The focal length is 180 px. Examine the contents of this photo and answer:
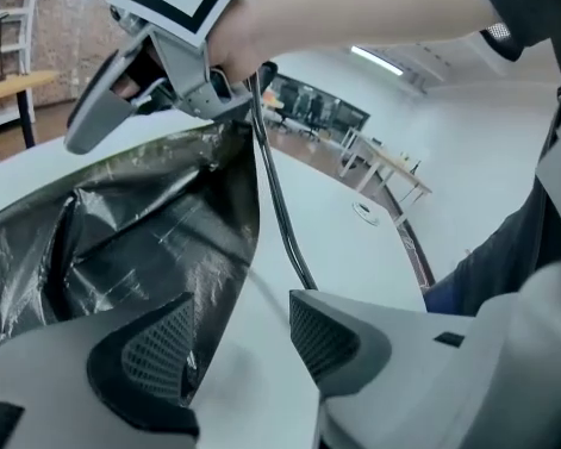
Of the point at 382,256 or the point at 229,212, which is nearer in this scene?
the point at 229,212

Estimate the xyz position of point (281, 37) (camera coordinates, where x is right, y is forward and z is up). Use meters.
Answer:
(0.010, 0.107, 0.156)

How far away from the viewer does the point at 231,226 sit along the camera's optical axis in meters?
0.185

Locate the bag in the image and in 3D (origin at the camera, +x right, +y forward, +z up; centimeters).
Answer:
(138,248), at (-11.5, 12.0, -2.3)

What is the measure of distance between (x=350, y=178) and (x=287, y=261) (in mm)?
3559

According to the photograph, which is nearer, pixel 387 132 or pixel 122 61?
pixel 122 61

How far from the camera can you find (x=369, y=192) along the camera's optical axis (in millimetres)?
3323

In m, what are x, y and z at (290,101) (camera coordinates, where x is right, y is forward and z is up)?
(0.395, 4.424, 3.408)

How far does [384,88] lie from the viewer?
12.039 feet

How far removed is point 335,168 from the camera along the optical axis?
138.98 inches

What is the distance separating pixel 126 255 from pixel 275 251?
13.8 centimetres

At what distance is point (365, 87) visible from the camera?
12.589 ft

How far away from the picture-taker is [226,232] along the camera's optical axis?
17.7 cm

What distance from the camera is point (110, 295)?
87 millimetres

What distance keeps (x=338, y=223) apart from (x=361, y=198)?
0.150m

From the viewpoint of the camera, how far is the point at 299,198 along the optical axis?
28.7cm

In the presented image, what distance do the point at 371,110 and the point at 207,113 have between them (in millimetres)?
5480

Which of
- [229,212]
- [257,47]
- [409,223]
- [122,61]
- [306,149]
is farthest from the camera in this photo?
[306,149]
